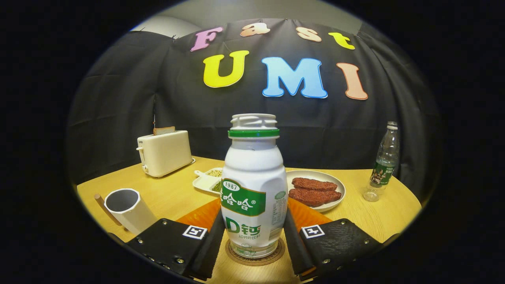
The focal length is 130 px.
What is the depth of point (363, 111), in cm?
50.6
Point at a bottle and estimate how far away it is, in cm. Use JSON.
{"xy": [253, 189], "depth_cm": 7.9}
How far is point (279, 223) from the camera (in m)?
0.094
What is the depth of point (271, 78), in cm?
60.2
